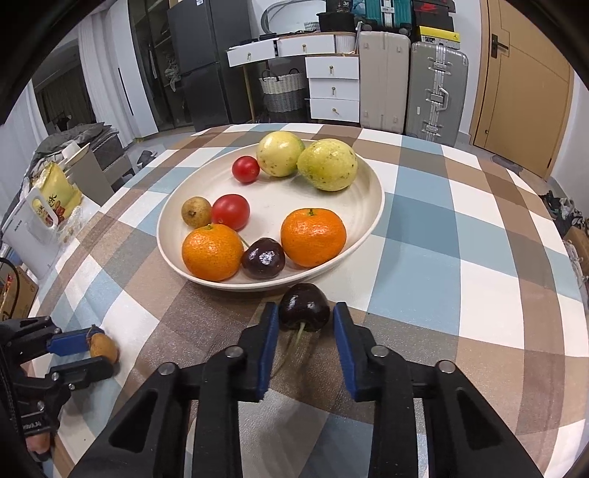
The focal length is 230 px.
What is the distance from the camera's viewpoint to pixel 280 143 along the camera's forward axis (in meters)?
0.226

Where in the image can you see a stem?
(93,331)

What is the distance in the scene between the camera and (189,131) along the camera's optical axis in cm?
221.1

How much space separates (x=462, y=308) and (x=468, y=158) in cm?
31.1

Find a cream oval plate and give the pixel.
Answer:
[372, 217]

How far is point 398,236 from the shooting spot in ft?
0.632

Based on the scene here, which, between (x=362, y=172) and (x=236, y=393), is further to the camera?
(x=362, y=172)

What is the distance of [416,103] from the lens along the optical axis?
1.169 metres

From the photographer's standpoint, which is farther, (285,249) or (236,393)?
(285,249)

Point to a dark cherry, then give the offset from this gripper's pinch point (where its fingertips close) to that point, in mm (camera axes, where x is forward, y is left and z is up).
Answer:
(304, 307), offset (2, 2, 5)

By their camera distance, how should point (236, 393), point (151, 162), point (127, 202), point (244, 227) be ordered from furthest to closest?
1. point (151, 162)
2. point (127, 202)
3. point (244, 227)
4. point (236, 393)

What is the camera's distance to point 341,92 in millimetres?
1375

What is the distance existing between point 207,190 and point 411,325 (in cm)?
25.5

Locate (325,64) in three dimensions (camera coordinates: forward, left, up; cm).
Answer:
(122.1, -15.1, 139.5)

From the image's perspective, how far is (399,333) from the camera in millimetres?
138

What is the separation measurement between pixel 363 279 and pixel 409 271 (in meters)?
0.040

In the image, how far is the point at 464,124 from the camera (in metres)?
1.494

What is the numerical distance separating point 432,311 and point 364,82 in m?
1.704

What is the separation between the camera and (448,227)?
195 mm

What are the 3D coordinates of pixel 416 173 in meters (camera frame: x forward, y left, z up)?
(0.260, -0.146, 0.107)

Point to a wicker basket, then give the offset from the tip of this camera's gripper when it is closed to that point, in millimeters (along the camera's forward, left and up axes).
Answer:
(284, 92), offset (1420, 183, 1409)
